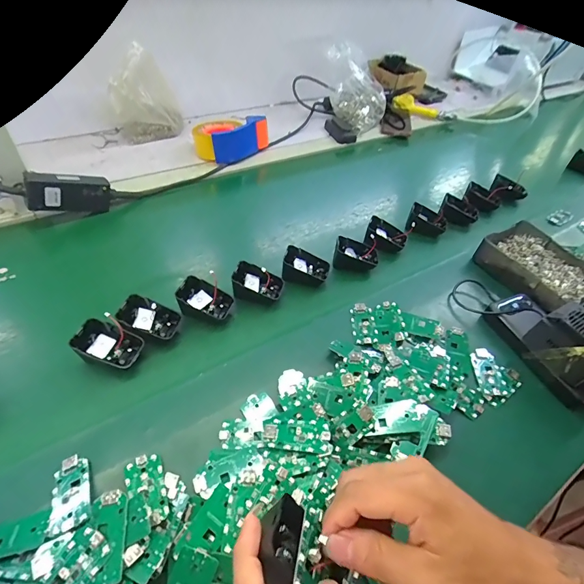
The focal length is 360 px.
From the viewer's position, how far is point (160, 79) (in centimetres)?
77.2

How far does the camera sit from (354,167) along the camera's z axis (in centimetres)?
96.3

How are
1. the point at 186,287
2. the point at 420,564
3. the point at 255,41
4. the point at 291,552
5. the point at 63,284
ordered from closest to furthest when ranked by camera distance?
the point at 420,564 → the point at 291,552 → the point at 186,287 → the point at 63,284 → the point at 255,41

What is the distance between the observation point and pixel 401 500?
211 millimetres

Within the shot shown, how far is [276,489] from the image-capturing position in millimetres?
322

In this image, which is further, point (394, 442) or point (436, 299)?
point (436, 299)

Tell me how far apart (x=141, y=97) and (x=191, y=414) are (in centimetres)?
67.4

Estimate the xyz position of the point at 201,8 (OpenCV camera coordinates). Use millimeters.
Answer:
(-292, -910, 1164)

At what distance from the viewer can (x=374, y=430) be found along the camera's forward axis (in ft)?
1.19

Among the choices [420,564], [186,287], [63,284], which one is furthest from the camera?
[63,284]

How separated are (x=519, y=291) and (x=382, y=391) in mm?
305

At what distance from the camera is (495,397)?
0.43 m

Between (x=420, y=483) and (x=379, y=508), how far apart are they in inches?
1.11

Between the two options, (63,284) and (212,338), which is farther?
(63,284)

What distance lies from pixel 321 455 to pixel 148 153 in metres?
0.70

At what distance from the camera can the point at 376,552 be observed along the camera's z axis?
212mm

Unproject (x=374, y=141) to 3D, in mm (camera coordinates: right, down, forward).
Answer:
(212, -388, 931)

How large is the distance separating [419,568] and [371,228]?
45.9 centimetres

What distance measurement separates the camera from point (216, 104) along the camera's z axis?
1.31 meters

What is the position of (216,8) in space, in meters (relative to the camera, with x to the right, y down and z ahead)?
(-0.239, -0.893, 1.142)

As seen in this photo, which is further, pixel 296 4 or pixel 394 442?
pixel 296 4

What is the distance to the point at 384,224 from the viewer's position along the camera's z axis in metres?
0.61

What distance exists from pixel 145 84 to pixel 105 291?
43.3 cm
